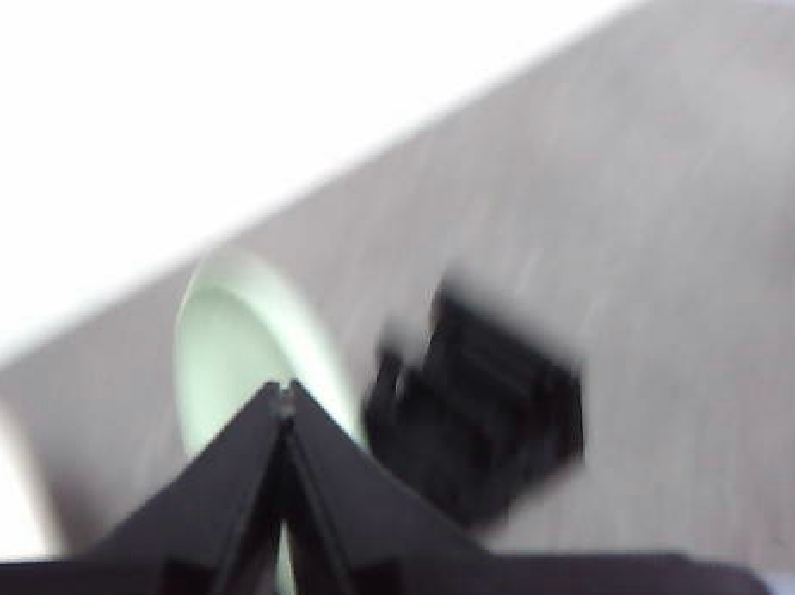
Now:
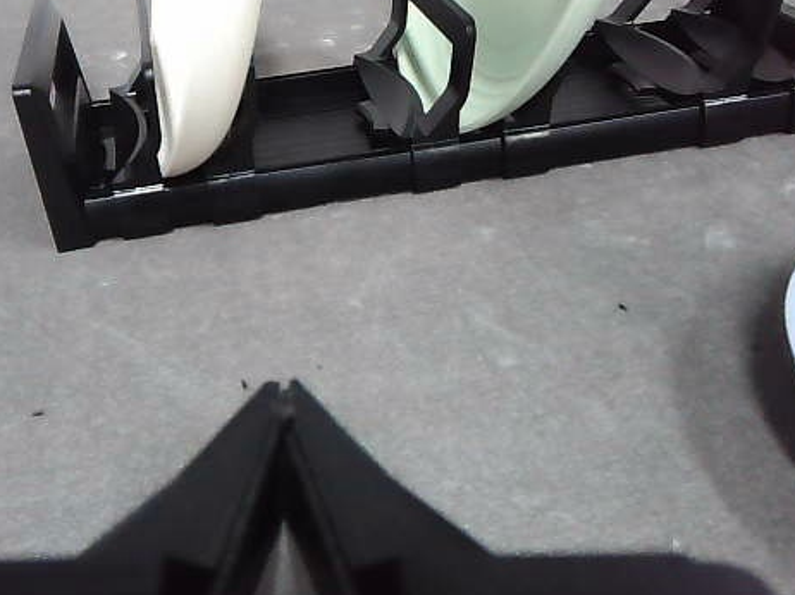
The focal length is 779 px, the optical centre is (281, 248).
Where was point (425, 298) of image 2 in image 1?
out of view
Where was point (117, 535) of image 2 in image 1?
on the gripper
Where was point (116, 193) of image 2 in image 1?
out of view
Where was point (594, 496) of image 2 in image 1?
out of view
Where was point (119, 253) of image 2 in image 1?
out of view
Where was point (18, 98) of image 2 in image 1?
out of view
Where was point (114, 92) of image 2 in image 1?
out of view
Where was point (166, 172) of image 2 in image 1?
out of view
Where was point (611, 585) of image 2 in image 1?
on the gripper
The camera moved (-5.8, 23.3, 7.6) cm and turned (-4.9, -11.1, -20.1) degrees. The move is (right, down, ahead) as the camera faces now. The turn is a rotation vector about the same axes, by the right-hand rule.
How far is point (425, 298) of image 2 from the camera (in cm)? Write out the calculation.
Same point in image 1: out of view, so can't triangulate
Depth by eye ≈ 30.9 cm
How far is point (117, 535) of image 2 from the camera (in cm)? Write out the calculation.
Same point in image 1: it moves with the camera, so can't triangulate
Depth by eye ≈ 8.3 cm
